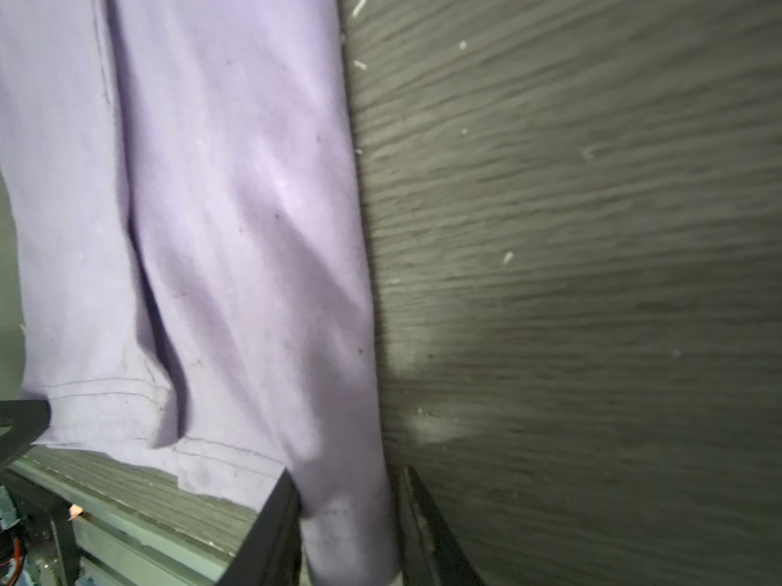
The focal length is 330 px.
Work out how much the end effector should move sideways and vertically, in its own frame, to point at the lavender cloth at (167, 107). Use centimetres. left: 5.8cm and up: 8.9cm
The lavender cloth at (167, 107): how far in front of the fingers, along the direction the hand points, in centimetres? 5.9cm
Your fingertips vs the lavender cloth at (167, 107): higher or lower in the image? lower
